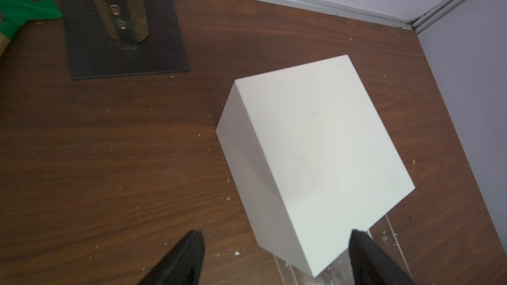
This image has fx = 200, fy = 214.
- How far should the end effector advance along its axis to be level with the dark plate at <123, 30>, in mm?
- ~225 mm.
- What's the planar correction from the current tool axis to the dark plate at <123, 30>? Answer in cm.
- 20.0 cm to the left / 6.3 cm up.
